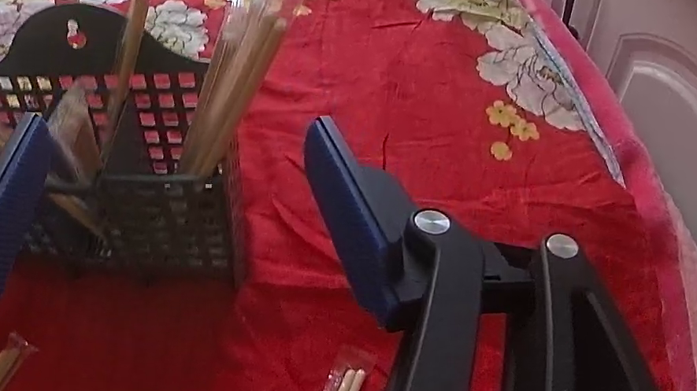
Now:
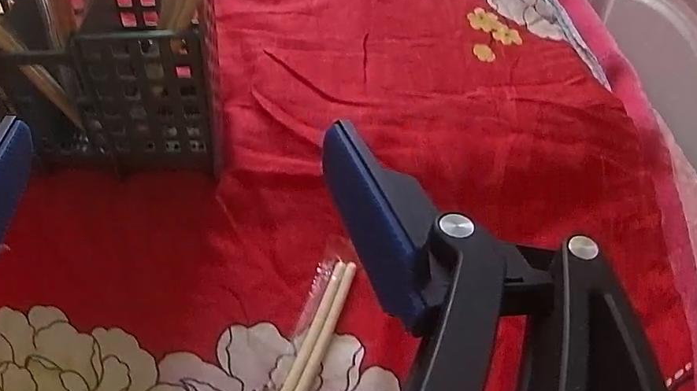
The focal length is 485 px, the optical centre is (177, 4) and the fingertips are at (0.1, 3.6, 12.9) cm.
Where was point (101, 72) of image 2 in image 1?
[125, 203]
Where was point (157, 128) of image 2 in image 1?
[179, 245]
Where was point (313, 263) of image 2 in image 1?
[325, 370]
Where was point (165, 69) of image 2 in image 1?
[189, 204]
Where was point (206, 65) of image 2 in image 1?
[227, 187]
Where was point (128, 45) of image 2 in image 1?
[153, 186]
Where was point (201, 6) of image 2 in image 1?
[224, 152]
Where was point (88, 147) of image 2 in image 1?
[112, 258]
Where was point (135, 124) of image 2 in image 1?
[159, 243]
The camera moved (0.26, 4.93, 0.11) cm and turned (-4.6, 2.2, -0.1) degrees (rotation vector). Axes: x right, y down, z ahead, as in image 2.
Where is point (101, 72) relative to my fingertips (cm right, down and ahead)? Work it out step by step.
Same point in image 1: (125, 203)
Lens distortion: too large to triangulate
Depth by eye: about 23.3 cm
Right of the camera = (x - centre x) * depth / focal length = (101 - 177) * 23.3 / 485 = -3.7 cm
Down from the camera = (y - centre y) * depth / focal length = (72 - 4) * 23.3 / 485 = 3.3 cm
From the fingertips = (right, down, depth) - fingertips = (-3.7, 3.3, 23.3) - (0.1, 3.6, 12.9) = (-3.8, -0.3, 10.4) cm
Is that point where the fingertips would close? no
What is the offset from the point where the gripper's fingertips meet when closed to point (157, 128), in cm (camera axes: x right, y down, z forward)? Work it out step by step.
Same point in image 1: (179, 245)
Lens distortion: too large to triangulate
Depth by eye: about 25.4 cm
Right of the camera: about -1.1 cm
Down from the camera: about 6.7 cm
From the fingertips = (right, down, depth) - fingertips = (-1.1, 6.7, 25.4) - (0.1, 3.6, 12.9) = (-1.2, 3.1, 12.5) cm
Is that point where the fingertips would close? no
